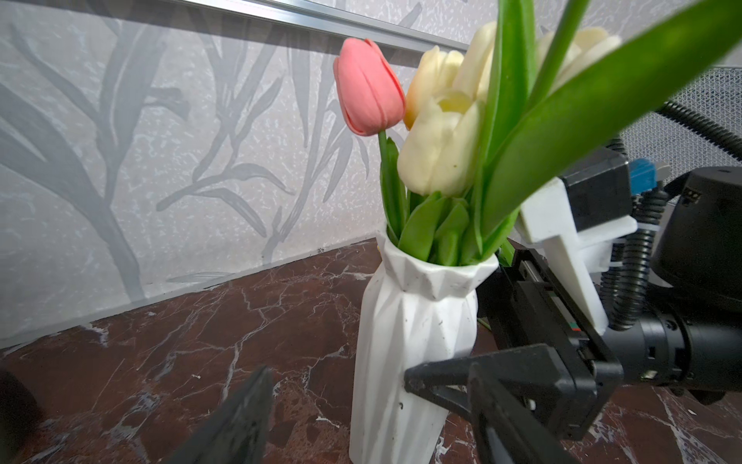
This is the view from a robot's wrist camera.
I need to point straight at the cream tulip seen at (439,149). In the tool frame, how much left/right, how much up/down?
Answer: 0.032 meters to the right; 0.066 meters up
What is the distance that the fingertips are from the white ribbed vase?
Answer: about 0.060 meters
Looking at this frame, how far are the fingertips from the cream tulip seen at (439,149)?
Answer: about 0.093 meters
